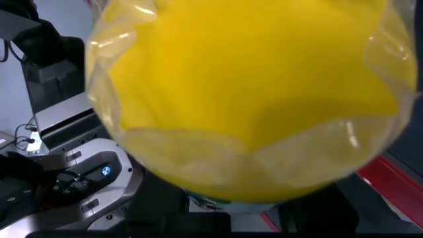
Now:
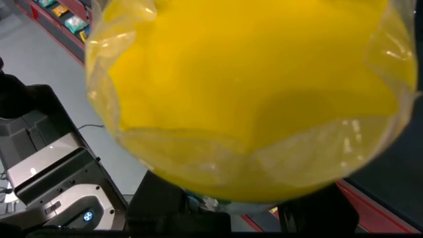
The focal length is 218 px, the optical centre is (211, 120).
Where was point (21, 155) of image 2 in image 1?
[49, 101]
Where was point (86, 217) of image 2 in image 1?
[104, 171]
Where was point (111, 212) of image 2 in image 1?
[129, 170]
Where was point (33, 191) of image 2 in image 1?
[57, 138]
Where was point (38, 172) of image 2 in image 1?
[63, 120]
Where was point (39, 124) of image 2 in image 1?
[68, 74]
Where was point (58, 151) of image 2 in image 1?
[84, 103]
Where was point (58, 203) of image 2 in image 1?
[79, 153]
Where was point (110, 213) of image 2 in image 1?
[128, 171]
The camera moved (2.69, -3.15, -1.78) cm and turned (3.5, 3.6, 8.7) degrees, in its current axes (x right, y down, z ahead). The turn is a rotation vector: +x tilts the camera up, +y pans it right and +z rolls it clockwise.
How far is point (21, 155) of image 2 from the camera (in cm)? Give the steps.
In image 1: (49, 101)
Lens distortion: small
Without the rotation = (49, 101) rotated by (-3.5, -3.6, -8.7) degrees = (27, 141)
Parallax in y = 141 - 155 = -14 px
Pixels from centre = 141 - 120 = 21 px
Depth = (focal length * move down - pixels from centre * move ahead) / parallax = (218 * (-3.15) - 21 * (-1.78)) / (-14) = (-686.7 - (-37.38)) / (-14) = -649.32 / (-14) = 46.4 cm
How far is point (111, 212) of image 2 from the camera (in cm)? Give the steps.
In image 1: (129, 170)
Lens distortion: small
Without the rotation = (129, 170) rotated by (-3.5, -3.6, -8.7) degrees = (121, 199)
Parallax in y = 199 - 212 = -13 px
Pixels from centre = 199 - 120 = 79 px
Depth = (focal length * move down - pixels from centre * move ahead) / parallax = (218 * (-3.15) - 79 * (-1.78)) / (-13) = (-686.7 - (-140.62)) / (-13) = -546.08 / (-13) = 42.0 cm
